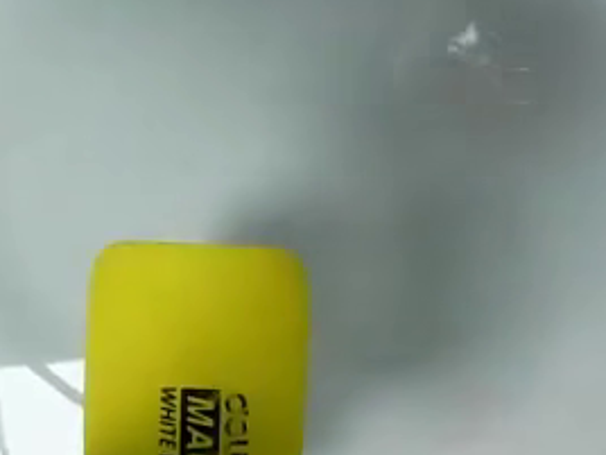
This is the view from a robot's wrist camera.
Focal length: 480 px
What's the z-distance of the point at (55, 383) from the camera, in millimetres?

That's 175 millimetres.

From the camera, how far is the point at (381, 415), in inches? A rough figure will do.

I'd estimate 8 inches.

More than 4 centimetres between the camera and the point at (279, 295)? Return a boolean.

true

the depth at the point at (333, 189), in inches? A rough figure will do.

Roughly 8 inches.

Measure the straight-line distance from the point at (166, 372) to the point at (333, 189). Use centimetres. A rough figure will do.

About 14 centimetres, straight-line.

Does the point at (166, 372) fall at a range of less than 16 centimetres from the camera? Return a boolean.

true

